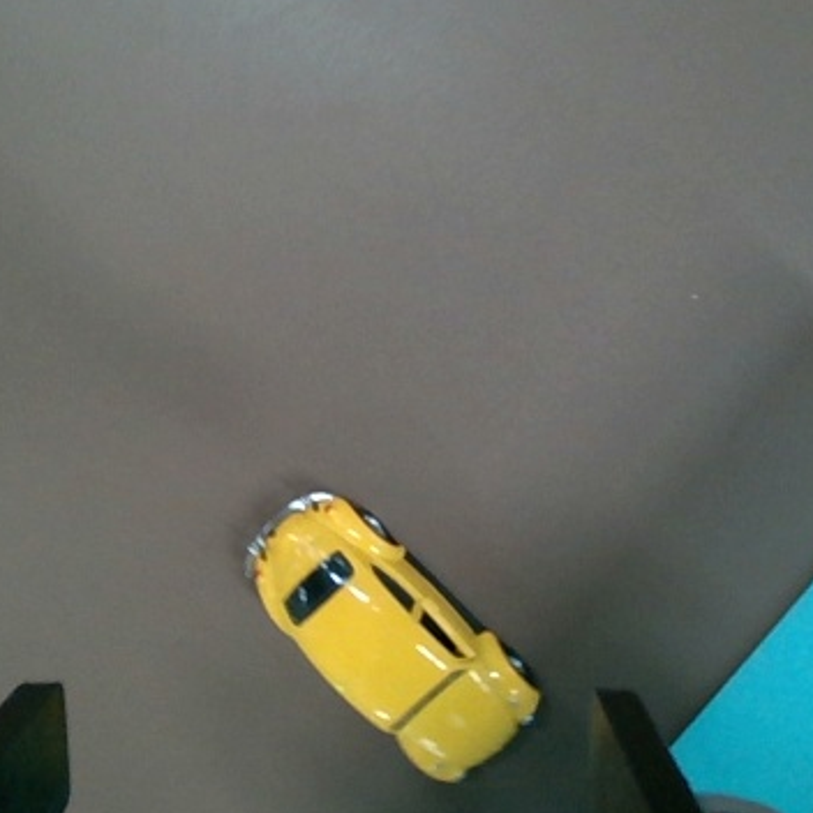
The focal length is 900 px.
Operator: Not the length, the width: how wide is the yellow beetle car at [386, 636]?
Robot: It's about 4.7 cm across.
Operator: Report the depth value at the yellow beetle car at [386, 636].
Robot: I'd say 28.2 cm.
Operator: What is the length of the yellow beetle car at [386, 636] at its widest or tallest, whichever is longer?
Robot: I make the yellow beetle car at [386, 636] about 10.7 cm.
